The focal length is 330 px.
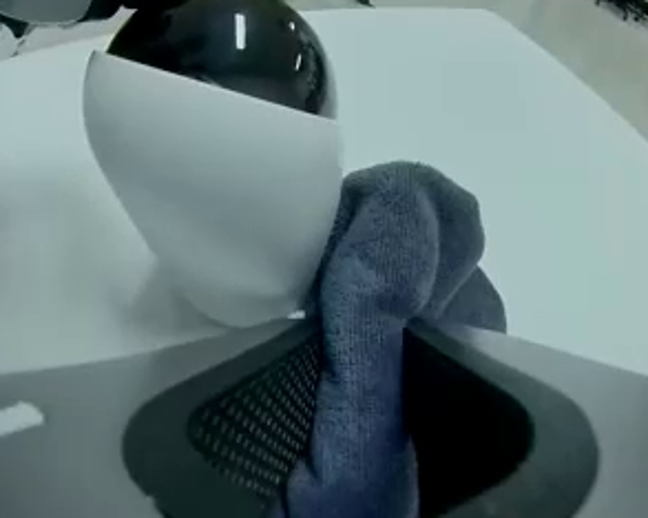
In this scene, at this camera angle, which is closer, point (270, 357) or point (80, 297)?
point (270, 357)

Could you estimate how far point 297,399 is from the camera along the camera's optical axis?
98mm

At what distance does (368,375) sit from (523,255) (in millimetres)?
121

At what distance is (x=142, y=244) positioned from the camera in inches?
6.30

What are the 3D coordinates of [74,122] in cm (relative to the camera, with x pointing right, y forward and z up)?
(-17.9, 19.7, 8.2)

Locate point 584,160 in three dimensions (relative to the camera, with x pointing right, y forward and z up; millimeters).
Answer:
(194, 198, 63)

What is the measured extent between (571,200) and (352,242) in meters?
0.174

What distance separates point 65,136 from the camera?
0.630ft

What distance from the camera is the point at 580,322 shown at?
0.146 m

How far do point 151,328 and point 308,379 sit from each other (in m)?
0.080

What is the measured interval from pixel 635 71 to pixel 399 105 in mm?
3024

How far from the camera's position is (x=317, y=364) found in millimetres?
102

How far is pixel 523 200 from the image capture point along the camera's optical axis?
18.0 centimetres

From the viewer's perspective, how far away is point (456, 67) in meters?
0.242

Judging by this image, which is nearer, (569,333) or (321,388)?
(321,388)

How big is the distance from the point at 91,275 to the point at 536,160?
0.891 feet

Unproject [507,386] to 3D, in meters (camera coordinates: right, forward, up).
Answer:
(0.041, 0.073, -0.032)

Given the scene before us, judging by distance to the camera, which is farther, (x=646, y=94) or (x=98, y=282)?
(x=646, y=94)

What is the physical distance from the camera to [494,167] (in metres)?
0.192

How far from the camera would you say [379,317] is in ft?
0.307

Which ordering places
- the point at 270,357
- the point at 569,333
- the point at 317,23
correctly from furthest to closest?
the point at 317,23 > the point at 569,333 > the point at 270,357

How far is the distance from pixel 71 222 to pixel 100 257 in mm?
33

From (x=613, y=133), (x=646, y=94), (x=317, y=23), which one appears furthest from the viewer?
(x=646, y=94)
